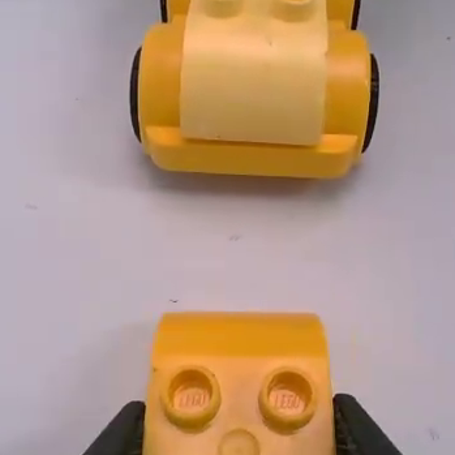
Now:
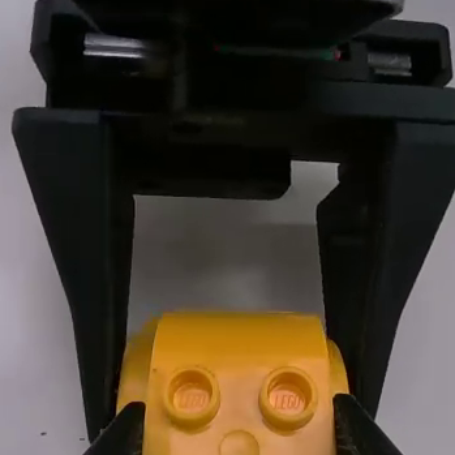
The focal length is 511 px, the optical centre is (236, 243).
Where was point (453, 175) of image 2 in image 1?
moved
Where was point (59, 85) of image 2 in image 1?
moved
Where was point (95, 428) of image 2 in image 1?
moved
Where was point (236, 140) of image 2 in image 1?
out of view
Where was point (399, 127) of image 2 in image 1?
moved
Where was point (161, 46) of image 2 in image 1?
moved
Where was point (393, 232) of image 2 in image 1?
moved
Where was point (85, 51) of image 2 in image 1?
out of view
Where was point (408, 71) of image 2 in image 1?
out of view
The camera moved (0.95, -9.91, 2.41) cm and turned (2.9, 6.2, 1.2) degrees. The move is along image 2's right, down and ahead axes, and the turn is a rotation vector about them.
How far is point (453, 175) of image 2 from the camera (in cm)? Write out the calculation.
Same point in image 1: it moved, so can't triangulate
Estimated depth ~ 11.6 cm
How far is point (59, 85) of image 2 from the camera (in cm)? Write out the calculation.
Same point in image 1: it moved, so can't triangulate
Estimated depth ~ 11.6 cm
